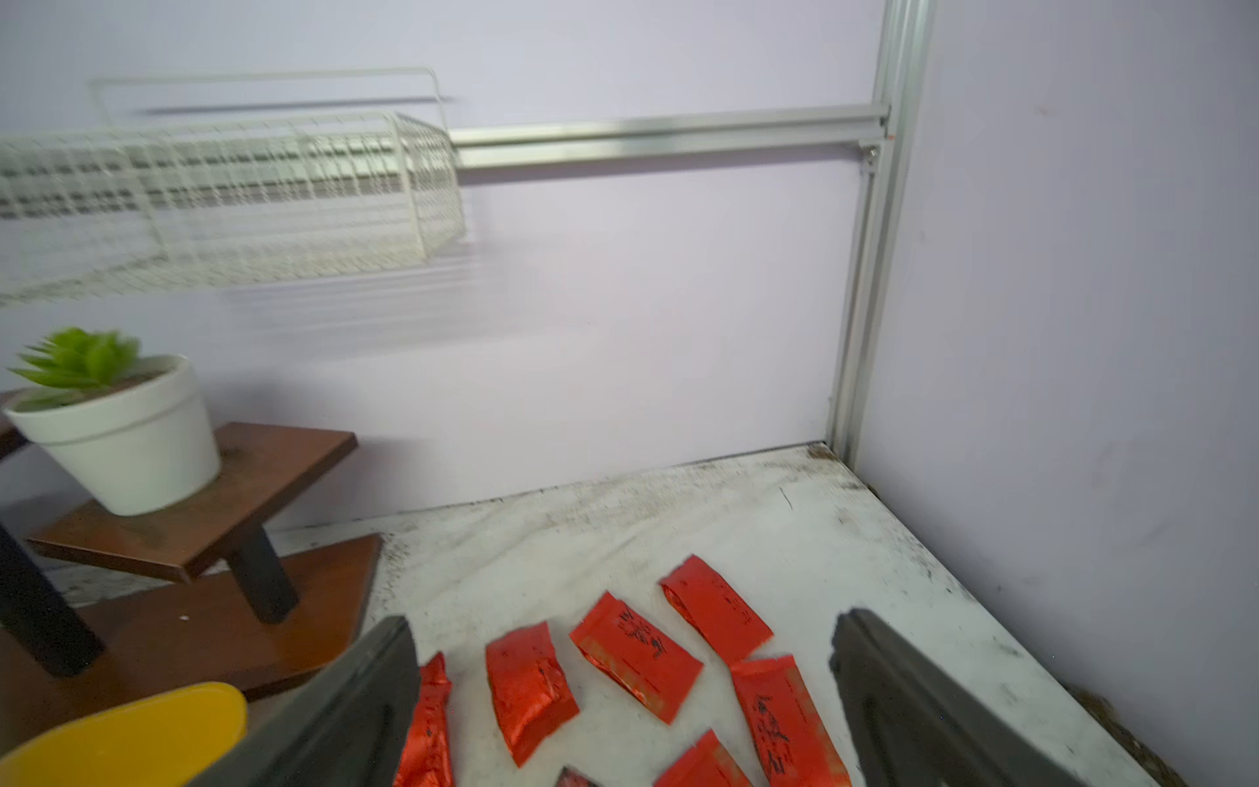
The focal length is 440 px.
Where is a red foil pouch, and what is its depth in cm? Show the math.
Position in the image: (797, 755)
Edges: (754, 741), (818, 714)
Size in the image = √((818 − 754)² + (741 − 714)²) = 69 px
Real size ≈ 5.1 cm
Distance = focal length × real size ÷ size in the image = 440 × 5.1 ÷ 69 = 32.5 cm
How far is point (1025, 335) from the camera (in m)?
0.364
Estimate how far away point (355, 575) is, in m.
0.455
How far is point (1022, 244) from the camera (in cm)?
35.8
